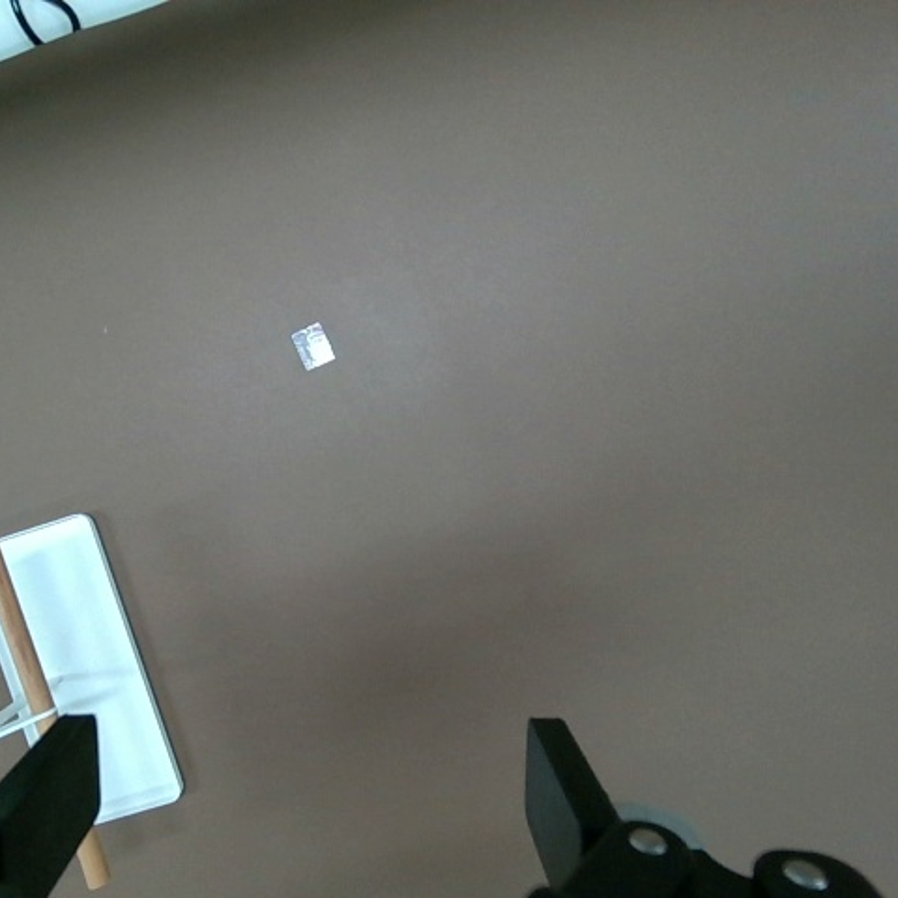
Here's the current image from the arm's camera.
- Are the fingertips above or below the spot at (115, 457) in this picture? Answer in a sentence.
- In the picture, the fingertips are below the spot at (115, 457).
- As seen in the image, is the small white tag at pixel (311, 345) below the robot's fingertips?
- No.
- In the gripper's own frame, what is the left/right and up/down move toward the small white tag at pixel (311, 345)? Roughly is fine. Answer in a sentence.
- The lateral and vertical move bringing the gripper in line with the small white tag at pixel (311, 345) is 0.03 m left and 0.11 m up.
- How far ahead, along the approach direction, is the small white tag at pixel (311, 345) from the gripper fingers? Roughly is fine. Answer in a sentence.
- The forward offset of the small white tag at pixel (311, 345) from the gripper's fingertips along the approach axis is 0.41 m.
